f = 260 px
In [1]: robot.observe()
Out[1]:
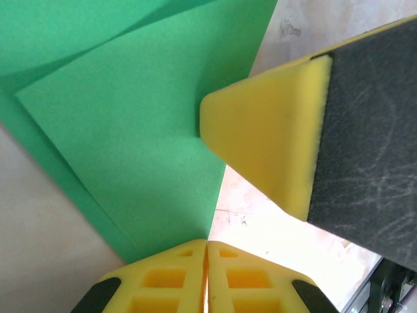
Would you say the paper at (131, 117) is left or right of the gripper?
Pretty sure it's left.

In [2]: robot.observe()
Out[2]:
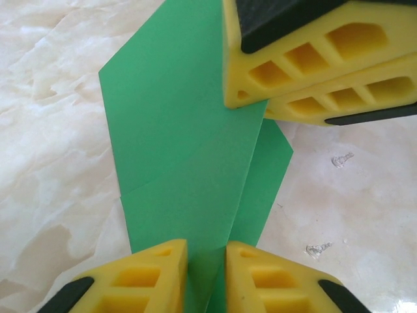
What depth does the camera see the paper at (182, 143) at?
Close to 0.119 m.

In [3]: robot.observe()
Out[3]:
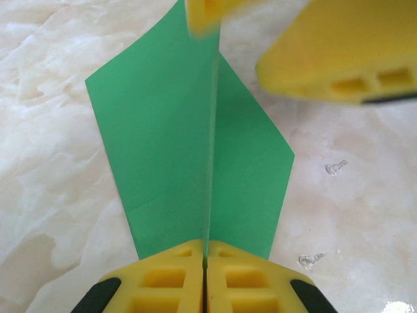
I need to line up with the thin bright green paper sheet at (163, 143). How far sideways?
From here, 0.024 m left.

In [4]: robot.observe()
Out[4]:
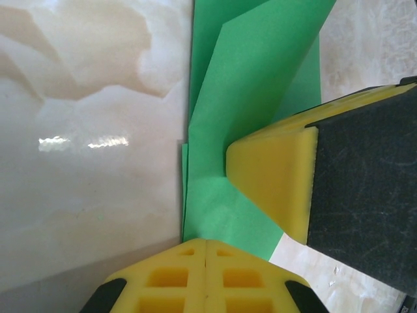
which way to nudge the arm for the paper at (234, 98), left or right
right

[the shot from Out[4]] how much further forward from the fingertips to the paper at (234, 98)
Close to 0.031 m.

